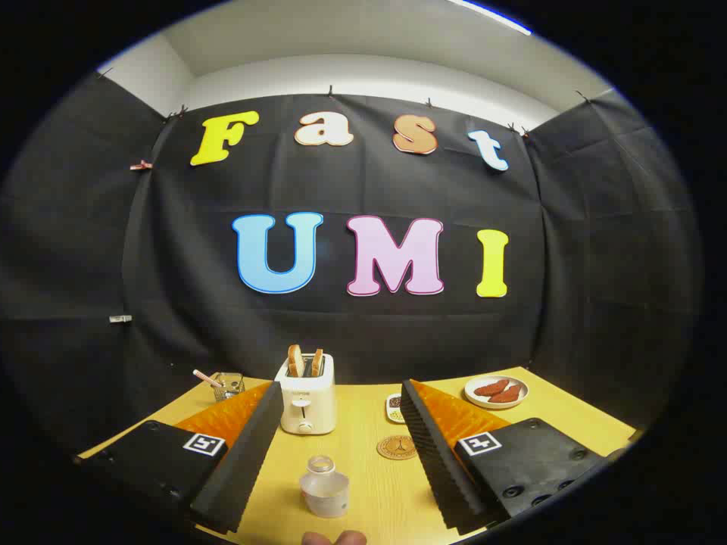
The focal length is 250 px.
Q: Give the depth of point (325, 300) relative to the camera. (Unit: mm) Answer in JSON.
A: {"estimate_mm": 809}
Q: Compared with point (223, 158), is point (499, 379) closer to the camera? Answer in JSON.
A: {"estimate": true}
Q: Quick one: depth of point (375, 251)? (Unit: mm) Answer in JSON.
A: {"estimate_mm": 844}
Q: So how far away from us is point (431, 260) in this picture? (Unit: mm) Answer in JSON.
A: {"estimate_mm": 875}
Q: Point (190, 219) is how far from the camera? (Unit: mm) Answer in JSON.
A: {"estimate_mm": 746}
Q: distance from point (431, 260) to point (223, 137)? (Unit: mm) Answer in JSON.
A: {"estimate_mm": 1047}
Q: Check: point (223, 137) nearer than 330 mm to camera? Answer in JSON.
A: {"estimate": false}
